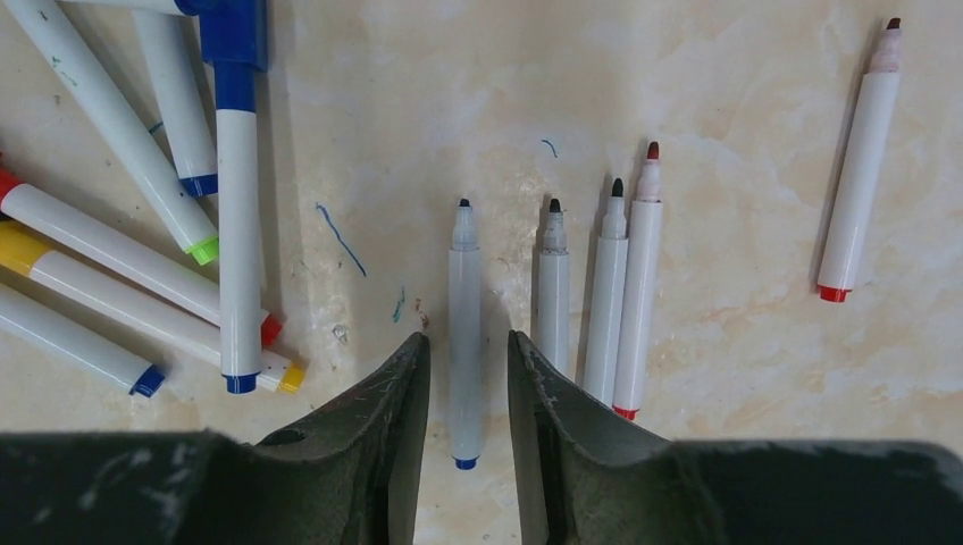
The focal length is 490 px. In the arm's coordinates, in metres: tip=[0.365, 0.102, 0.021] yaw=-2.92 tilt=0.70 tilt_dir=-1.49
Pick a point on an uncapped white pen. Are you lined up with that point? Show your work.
Uncapped white pen: at (463, 273)
Spot straight below the gripper: (467, 340)
Error right in the image ≈ -0.001 m
Error up in the image ≈ 0.021 m
Image right, in the arm's axes = (cos(yaw), sin(yaw)) = (cos(-2.92), sin(-2.92)) = (-0.976, -0.220)
Image up, in the arm's axes = (-sin(yaw), cos(yaw)) = (0.220, -0.976)
Move = error right · image right + error up · image up = -0.001 · (-0.976, -0.220) + 0.021 · (0.220, -0.976) = (0.006, -0.020) m
Target = tip + move = (0.365, 0.102) + (0.006, -0.020) = (0.371, 0.082) m
Distance to move = √(0.006² + (-0.020)²) = 0.021 m
Lined up (within 0.02 m)? 0.021 ≥ 0.02, so no
